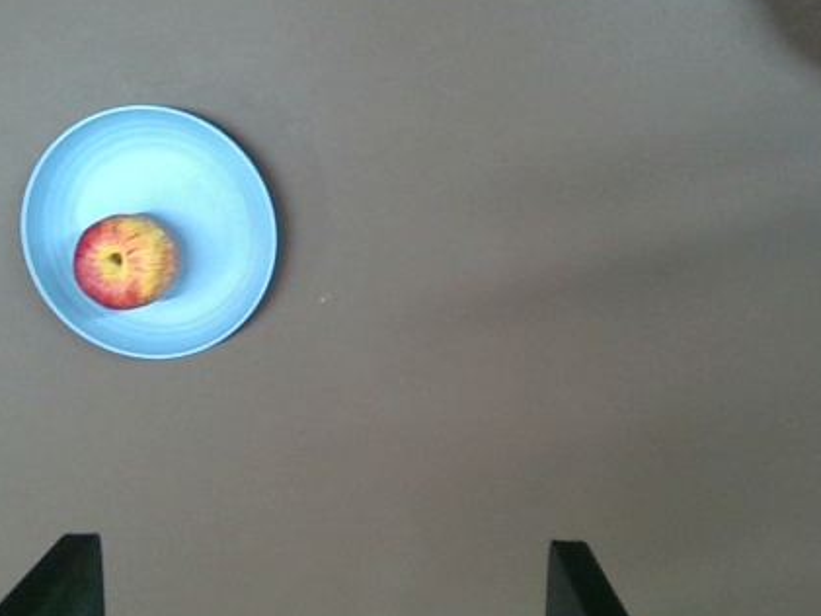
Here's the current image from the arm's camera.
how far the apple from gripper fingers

The Euclidean distance from the gripper fingertips to the apple is 438 millimeters.

